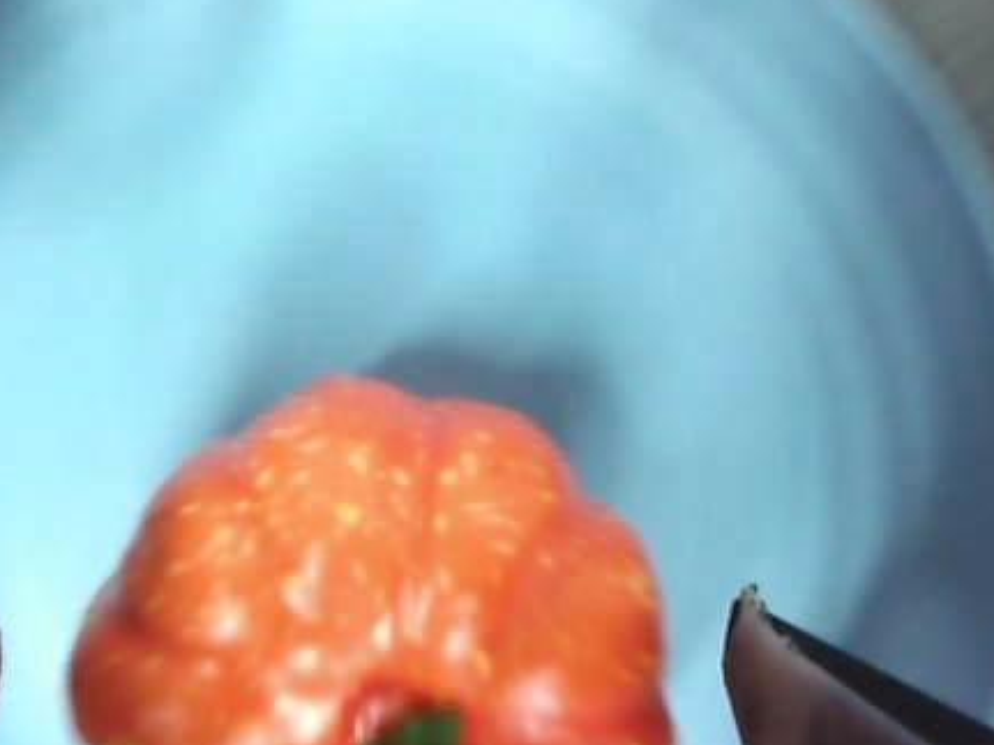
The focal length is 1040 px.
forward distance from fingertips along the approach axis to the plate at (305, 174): 64 mm
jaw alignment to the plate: 10 mm left, 49 mm up
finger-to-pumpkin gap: 15 mm
